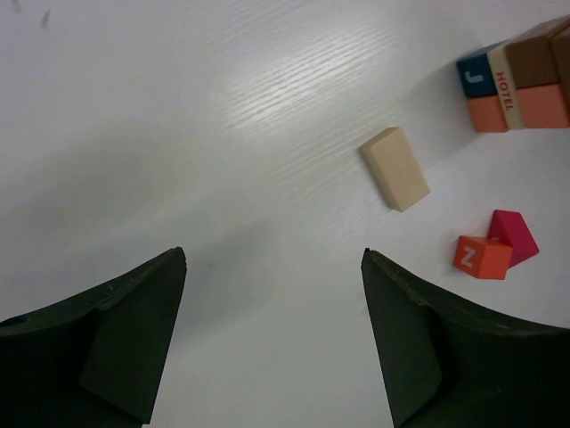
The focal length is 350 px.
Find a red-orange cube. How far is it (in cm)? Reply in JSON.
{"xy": [482, 258], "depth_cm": 28.2}
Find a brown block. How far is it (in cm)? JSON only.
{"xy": [388, 156], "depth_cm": 25.8}
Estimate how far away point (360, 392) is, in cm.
31.4
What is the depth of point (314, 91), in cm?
24.8
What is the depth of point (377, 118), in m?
0.264
